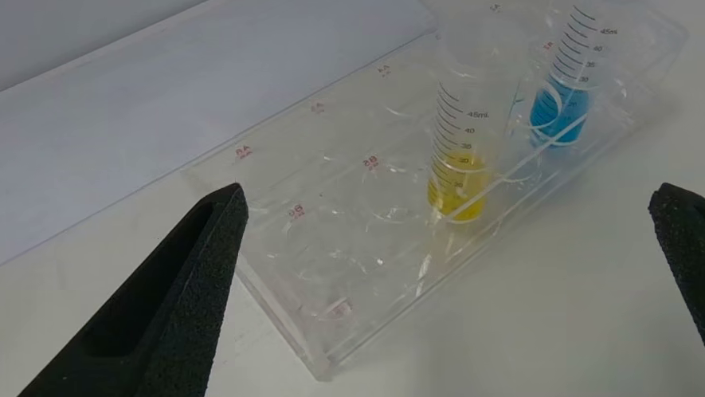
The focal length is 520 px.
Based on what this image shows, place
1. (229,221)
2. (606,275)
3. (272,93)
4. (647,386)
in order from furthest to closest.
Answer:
(272,93) > (606,275) > (647,386) > (229,221)

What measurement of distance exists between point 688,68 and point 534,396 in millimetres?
258

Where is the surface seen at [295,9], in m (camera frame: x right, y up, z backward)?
(-0.038, 0.129, -0.363)

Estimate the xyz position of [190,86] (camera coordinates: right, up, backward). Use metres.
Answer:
(-0.098, 0.068, -0.329)

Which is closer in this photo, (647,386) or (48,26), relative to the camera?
(647,386)

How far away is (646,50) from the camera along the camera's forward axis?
13.50 inches

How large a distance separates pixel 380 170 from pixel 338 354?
4.15 inches

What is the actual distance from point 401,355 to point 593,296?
0.341ft

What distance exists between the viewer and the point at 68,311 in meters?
0.259

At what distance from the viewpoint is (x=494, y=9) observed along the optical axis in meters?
0.365

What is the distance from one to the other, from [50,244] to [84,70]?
0.118 m

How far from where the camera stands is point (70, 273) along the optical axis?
0.269 m

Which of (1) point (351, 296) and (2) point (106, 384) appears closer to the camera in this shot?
(2) point (106, 384)

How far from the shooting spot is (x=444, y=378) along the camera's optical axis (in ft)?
0.765

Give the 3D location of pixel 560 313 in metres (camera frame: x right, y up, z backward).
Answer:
(0.105, -0.058, -0.247)

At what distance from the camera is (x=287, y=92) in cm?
32.6

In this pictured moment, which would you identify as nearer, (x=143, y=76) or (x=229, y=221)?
(x=229, y=221)

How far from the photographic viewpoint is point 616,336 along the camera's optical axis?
239mm

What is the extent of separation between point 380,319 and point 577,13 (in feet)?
0.531

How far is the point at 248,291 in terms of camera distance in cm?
25.9

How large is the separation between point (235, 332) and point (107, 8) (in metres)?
0.226

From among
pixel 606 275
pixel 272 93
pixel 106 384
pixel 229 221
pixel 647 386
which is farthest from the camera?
pixel 272 93

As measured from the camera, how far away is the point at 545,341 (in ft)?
0.787
